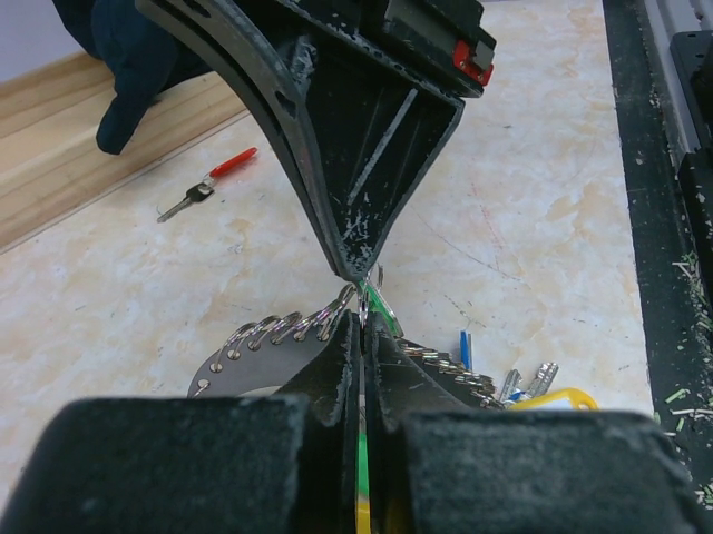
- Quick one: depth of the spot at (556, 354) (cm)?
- around 23.2 centimeters
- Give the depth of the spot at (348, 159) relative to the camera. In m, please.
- around 0.153 meters
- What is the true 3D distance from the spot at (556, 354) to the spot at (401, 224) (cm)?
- around 13.6 centimeters
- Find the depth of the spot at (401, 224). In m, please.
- around 0.315 meters
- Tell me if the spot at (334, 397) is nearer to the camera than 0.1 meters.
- yes
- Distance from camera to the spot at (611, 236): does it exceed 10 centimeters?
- yes
